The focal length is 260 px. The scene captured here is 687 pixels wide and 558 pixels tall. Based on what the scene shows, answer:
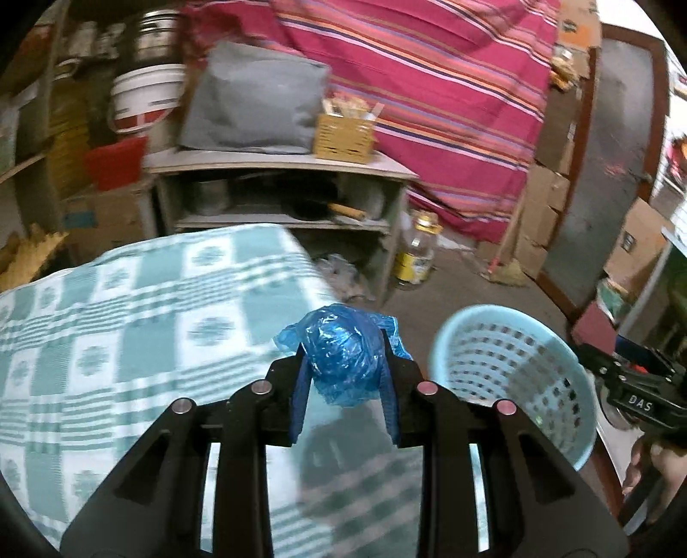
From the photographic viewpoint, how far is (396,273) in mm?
1161

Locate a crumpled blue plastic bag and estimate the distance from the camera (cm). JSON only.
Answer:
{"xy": [344, 348], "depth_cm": 10.1}

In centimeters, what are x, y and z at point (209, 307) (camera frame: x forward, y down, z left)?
(28.3, 4.0, 15.7)

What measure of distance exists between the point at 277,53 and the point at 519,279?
160.9 cm

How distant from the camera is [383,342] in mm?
111

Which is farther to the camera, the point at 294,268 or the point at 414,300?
the point at 414,300

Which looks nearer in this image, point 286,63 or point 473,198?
point 286,63

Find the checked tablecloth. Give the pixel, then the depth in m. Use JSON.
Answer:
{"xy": [129, 309], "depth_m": 0.252}

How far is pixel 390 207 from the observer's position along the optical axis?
811 millimetres

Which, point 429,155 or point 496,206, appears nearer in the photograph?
point 429,155

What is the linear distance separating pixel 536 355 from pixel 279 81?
2.782 feet

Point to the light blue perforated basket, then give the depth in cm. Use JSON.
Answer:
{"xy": [515, 369], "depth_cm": 32.8}

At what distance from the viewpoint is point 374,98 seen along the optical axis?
2.804ft

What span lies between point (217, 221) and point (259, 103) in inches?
14.95

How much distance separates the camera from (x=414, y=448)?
17.4cm

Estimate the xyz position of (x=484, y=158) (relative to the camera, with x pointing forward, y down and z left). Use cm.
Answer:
(109.1, -56.8, -69.7)

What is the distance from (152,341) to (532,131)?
1.724 m

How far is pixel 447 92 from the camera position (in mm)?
878

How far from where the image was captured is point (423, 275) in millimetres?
1156

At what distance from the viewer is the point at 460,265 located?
4.715ft
